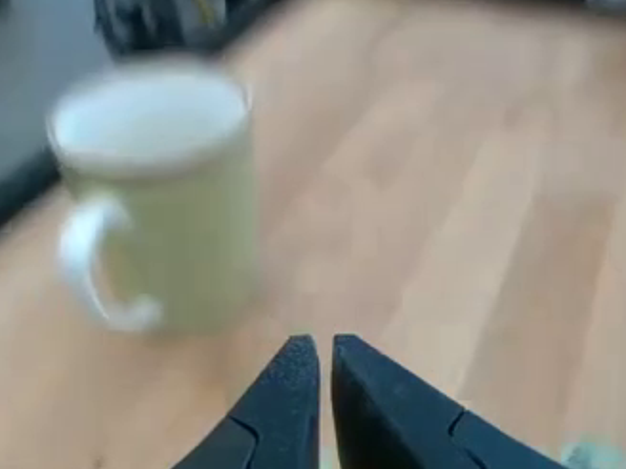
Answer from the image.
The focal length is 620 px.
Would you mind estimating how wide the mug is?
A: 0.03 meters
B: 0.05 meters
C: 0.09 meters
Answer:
C
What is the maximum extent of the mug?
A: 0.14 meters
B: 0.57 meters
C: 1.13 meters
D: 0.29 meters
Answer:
A
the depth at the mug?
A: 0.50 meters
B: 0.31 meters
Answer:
B
